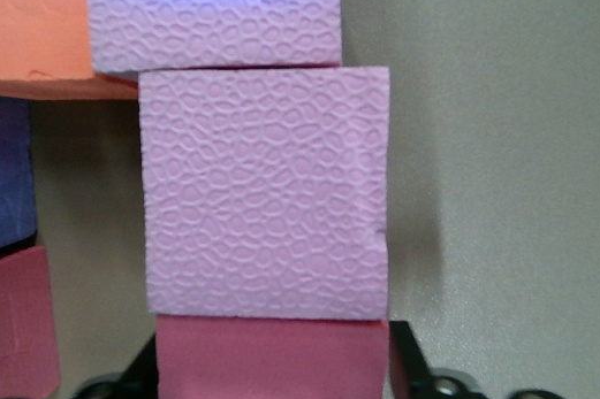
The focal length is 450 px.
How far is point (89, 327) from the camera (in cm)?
18.3
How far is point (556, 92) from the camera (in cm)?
16.0
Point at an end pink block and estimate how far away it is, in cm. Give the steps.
Pixel: (251, 383)
Opposite edges: (159, 381), (382, 381)
Span in pixels = 382 - 159 = 223 px
Real span ≈ 5.8 cm
Distance = focal length × real span / span in pixels = 450 × 5.8 / 223 = 11.7 cm
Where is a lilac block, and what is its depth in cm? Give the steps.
Pixel: (264, 160)
Opposite edges: (264, 70), (264, 316)
Span in pixels = 316 - 70 = 246 px
Real span ≈ 6.0 cm
Distance = focal length × real span / span in pixels = 450 × 6.0 / 246 = 11.0 cm
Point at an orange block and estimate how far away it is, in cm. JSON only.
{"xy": [16, 22], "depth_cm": 11.4}
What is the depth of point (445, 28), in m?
0.161
